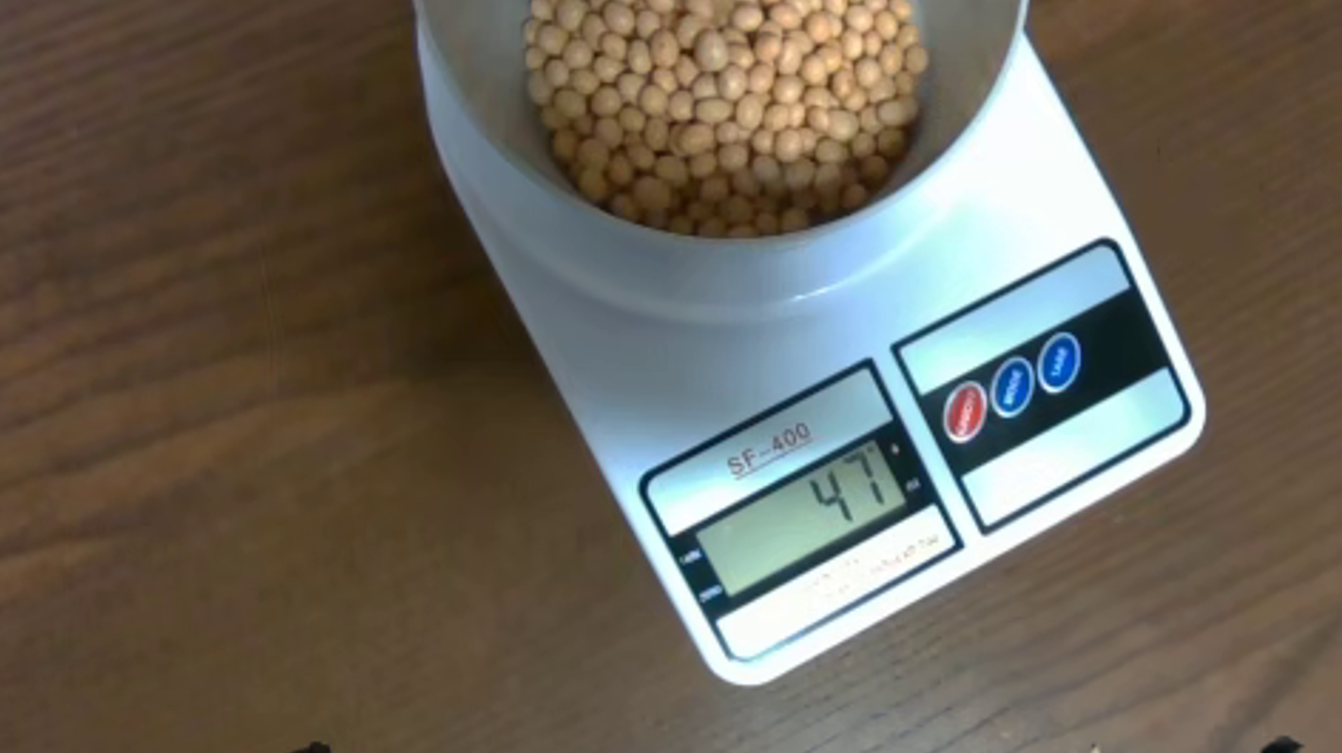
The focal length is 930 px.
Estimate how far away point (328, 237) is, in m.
0.248
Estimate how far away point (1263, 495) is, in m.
0.267
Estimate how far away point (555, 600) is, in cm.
24.8
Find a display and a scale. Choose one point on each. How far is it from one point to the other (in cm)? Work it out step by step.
Display: pixel (834, 501), depth: about 23.8 cm
Scale: pixel (845, 439), depth: about 23.7 cm
Difference across the image: about 1.6 cm
Depth difference = 23.8 - 23.7 = 0.1 cm
Total distance = sqrt(difference across the image^2 + depth difference^2) = sqrt(1.6^2 + 0.1^2) = 1.6 cm
